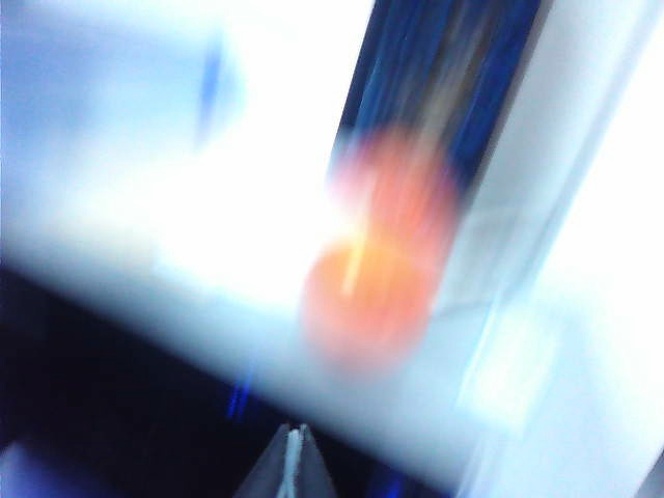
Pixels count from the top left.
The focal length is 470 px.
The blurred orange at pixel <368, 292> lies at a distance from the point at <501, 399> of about 12.2 cm.
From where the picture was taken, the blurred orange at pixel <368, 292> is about 23.7 cm away.
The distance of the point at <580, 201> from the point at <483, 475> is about 40.4 cm.
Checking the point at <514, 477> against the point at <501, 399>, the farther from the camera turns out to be the point at <501, 399>.
